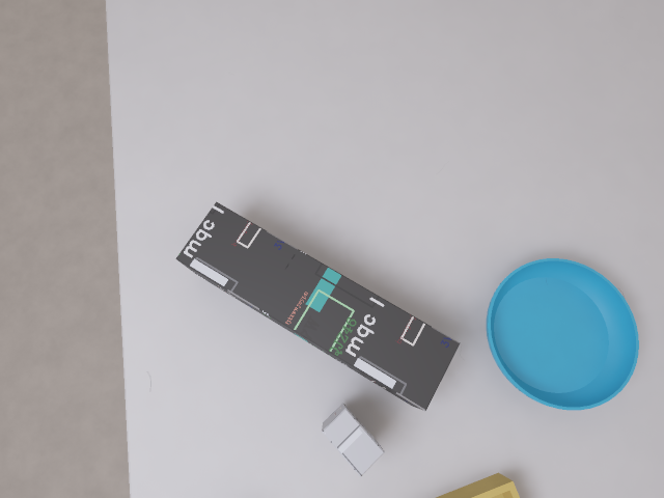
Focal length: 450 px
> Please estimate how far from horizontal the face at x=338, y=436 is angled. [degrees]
About 0 deg.
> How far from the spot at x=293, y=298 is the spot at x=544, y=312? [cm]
About 19 centimeters.
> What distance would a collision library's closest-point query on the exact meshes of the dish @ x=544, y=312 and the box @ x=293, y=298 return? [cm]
About 3 centimeters.
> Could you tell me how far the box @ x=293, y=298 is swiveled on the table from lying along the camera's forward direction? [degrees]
About 60 deg.
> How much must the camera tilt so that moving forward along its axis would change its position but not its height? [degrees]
About 74 deg.
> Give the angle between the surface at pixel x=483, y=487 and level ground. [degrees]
About 89 deg.
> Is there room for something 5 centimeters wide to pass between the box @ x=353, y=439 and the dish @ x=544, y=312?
Yep.
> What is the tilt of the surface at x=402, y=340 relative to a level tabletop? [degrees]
About 0 deg.
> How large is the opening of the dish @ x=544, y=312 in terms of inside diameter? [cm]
About 10 centimeters.
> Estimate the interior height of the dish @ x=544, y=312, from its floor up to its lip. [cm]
About 2 centimeters.
